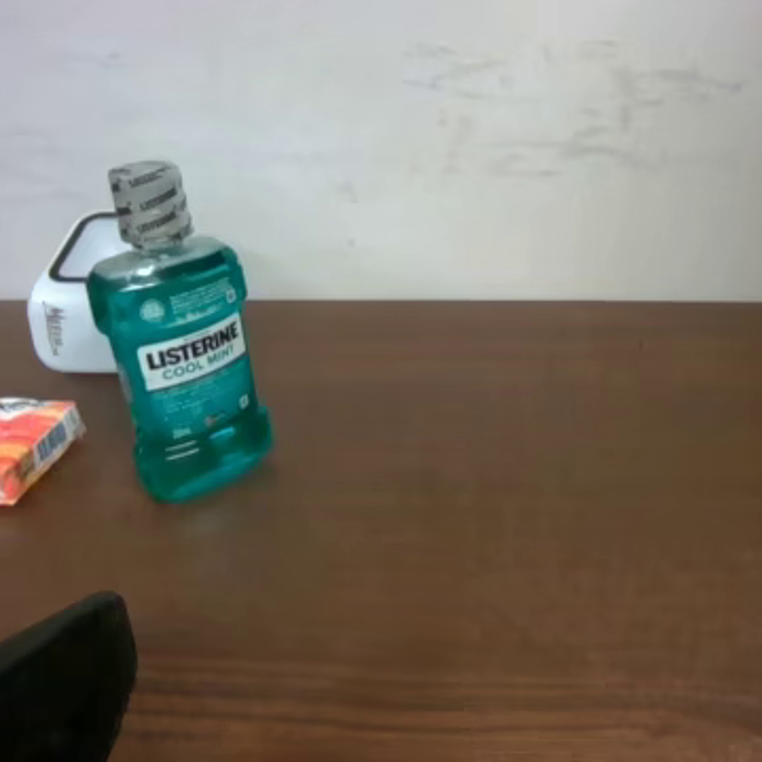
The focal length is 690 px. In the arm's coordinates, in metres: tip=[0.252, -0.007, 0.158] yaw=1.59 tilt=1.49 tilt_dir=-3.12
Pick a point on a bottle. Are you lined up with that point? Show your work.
Bottle: pixel (166, 288)
Where the gripper would land if lowered straight down: below the image
Error right in the image ~ -0.145 m
Error up in the image ~ 0.241 m
Image right, in the arm's axes = (cos(yaw), sin(yaw)) = (cos(1.59), sin(1.59)) = (-0.019, 1.000)
Image up, in the arm's axes = (-sin(yaw), cos(yaw)) = (-1.000, -0.019)
Move = error right * image right + error up * image up = -0.145 * (-0.019, 1.000) + 0.241 * (-1.000, -0.019) = (-0.238, -0.150) m
New position = tip + move = (0.252, -0.007) + (-0.238, -0.150) = (0.014, -0.157) m
Distance to move = sqrt((-0.238)**2 + (-0.150)**2) = 0.281 m
Lined up (within 0.02 m)? 0.281 >= 0.02, so no
